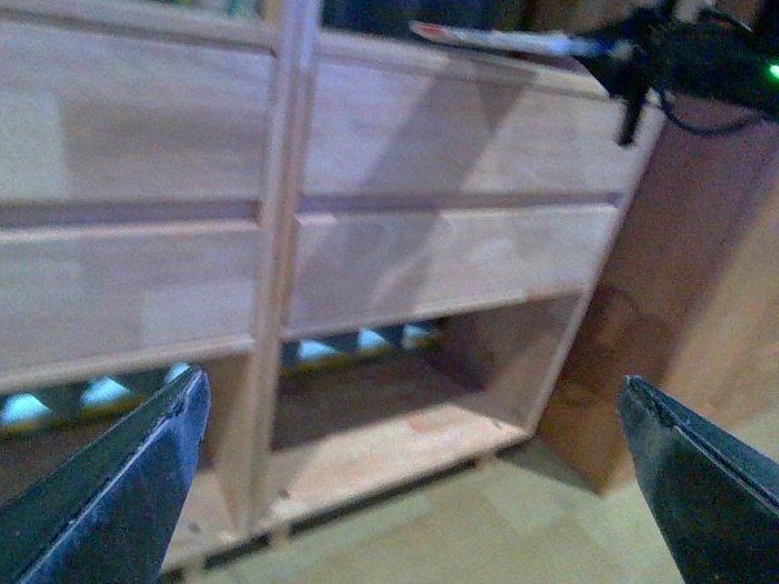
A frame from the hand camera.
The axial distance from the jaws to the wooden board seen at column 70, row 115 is 32 centimetres.
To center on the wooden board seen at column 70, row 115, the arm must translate left.
